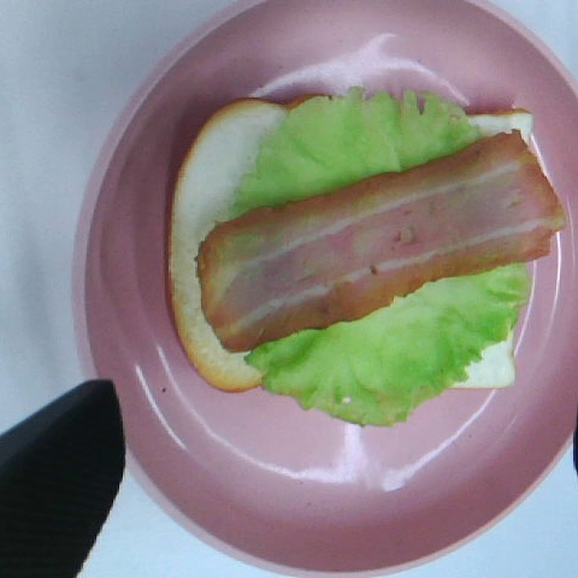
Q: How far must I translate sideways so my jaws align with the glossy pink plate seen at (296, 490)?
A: Roughly 1.9cm left for the glossy pink plate seen at (296, 490).
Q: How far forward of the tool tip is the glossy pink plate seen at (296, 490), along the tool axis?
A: About 7.9cm along the axis.
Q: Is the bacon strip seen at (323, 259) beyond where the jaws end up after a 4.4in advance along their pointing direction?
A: Nope.
